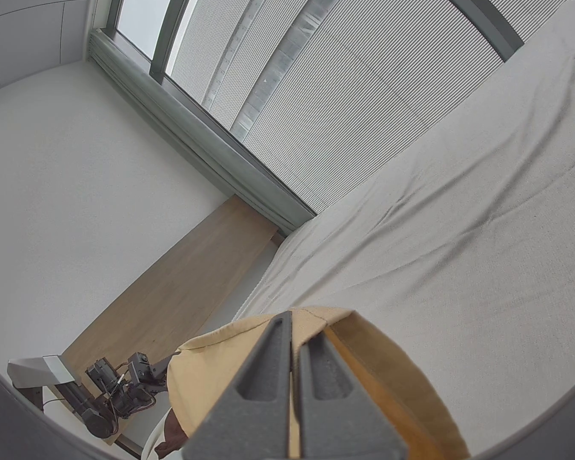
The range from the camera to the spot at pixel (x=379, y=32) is 68 cm.
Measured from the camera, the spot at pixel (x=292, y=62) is 92 cm away.
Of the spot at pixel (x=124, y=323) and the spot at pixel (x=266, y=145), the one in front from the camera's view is the spot at pixel (x=124, y=323).
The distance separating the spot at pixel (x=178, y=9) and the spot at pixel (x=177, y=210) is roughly 132 cm.
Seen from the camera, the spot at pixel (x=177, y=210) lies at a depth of 127 cm.
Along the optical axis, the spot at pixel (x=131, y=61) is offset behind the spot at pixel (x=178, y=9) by 21 cm.
